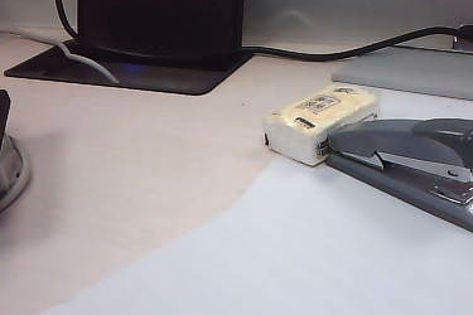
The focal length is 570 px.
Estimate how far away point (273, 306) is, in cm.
30.6
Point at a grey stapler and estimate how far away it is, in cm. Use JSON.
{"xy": [423, 163], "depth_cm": 35.7}
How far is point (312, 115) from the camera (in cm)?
42.3
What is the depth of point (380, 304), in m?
0.300
